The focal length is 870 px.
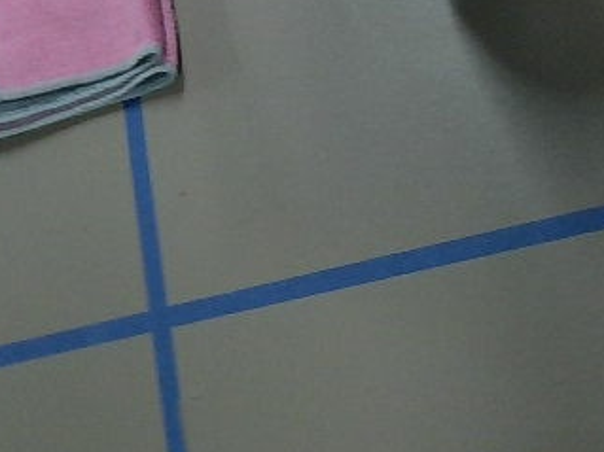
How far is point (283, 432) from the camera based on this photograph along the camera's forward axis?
396 mm

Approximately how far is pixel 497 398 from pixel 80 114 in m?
0.249

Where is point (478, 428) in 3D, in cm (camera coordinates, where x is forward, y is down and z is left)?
(37.1, 8.4, -7.3)

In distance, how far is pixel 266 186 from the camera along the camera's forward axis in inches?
16.38

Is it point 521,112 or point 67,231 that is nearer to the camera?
point 521,112

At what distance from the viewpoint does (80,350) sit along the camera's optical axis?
0.433m

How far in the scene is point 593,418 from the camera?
35.7 cm

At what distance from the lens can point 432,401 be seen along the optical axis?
0.378 m

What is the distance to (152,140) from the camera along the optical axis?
439mm

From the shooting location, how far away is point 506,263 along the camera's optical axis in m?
0.376

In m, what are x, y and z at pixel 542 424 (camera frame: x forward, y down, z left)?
(0.363, 0.081, -0.098)

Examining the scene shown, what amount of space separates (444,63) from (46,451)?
0.261 m

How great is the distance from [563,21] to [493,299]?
0.423 ft

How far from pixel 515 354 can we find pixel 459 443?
0.044 meters

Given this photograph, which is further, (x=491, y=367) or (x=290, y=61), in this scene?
(x=290, y=61)

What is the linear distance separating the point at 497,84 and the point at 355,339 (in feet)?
0.430

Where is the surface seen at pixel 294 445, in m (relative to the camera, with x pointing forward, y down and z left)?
(0.394, 0.095, 0.003)

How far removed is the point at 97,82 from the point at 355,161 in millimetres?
143

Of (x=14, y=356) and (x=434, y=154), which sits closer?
(x=434, y=154)

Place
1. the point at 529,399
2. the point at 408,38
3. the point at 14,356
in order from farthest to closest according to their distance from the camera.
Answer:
the point at 14,356 > the point at 408,38 > the point at 529,399

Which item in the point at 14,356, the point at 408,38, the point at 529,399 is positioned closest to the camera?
the point at 529,399

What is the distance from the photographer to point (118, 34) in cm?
43.9

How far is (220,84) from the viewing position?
43.2 centimetres
